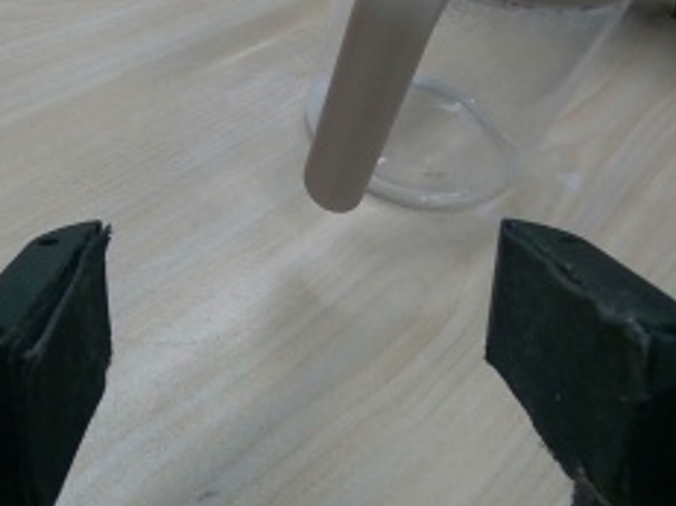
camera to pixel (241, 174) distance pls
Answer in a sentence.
Pixel (241, 174) appears at a camera distance of 209 mm.
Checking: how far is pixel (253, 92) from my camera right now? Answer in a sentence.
The distance between the lens and pixel (253, 92) is 236 mm.
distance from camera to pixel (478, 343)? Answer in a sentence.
Seen from the camera, pixel (478, 343) lies at a depth of 189 mm.
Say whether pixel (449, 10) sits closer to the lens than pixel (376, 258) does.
yes
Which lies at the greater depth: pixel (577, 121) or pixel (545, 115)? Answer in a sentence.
Comparing pixel (545, 115) and pixel (577, 121), the more distant object is pixel (577, 121).
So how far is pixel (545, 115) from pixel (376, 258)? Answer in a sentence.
The actual distance between pixel (545, 115) and pixel (376, 258) is close to 67 mm.
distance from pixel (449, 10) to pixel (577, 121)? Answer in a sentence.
Taking depth into account, pixel (449, 10) and pixel (577, 121) are 128 mm apart.
